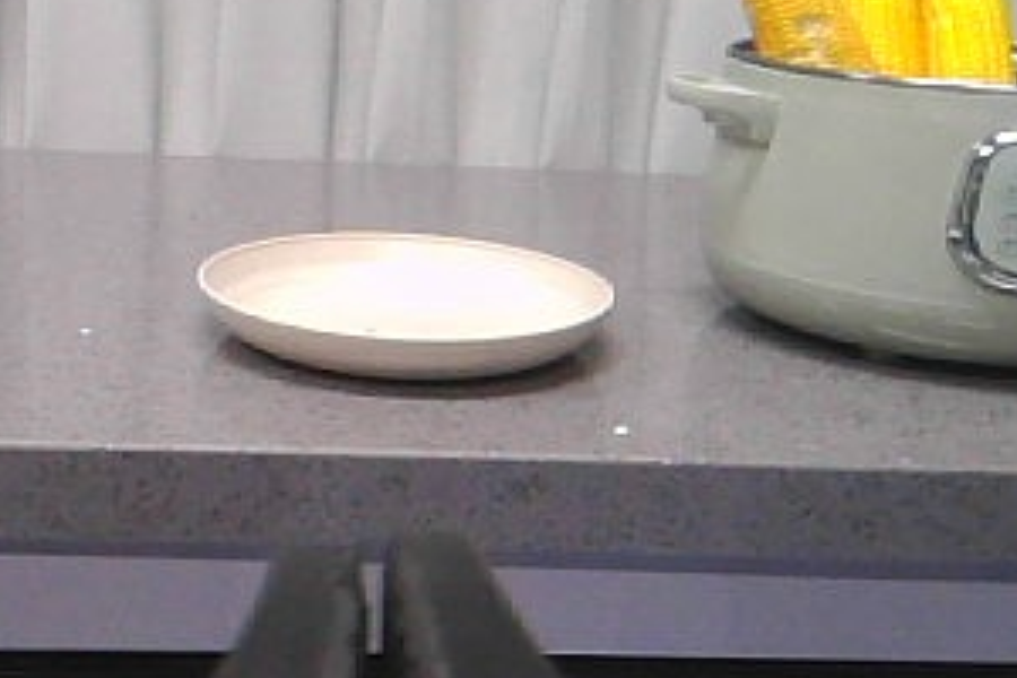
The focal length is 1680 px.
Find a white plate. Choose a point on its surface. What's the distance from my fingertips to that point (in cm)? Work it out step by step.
Where the fingertips would meet: pixel (370, 648), depth ≈ 12.0 cm
White plate: pixel (361, 303), depth ≈ 81.3 cm
Forward = object depth − fingertip depth = 81.3 − 12.0 = 69.3 cm
Right of the fingertips ≈ -0.3 cm
Down from the fingertips ≈ 0.6 cm
Straight-line distance = √(forward² + right² + down²) = √(69.3² + (-0.3)² + 0.6²) = 69.3 cm
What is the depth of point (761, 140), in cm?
78.7
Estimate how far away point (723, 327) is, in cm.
82.8
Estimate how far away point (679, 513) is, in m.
0.642
